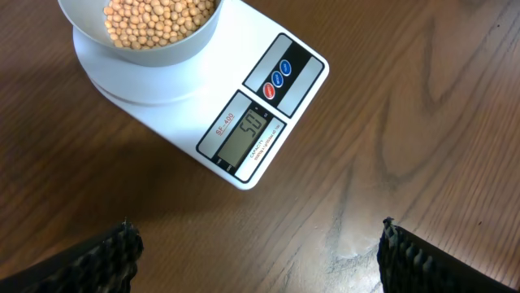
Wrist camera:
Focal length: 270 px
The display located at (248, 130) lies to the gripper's left.
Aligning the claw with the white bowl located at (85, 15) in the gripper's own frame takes 12.7 cm to the left and 7.4 cm up.
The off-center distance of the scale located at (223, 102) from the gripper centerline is 3.5 cm to the left.
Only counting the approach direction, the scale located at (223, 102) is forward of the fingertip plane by 15.9 cm.
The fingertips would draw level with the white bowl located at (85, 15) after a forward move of 14.0 cm.
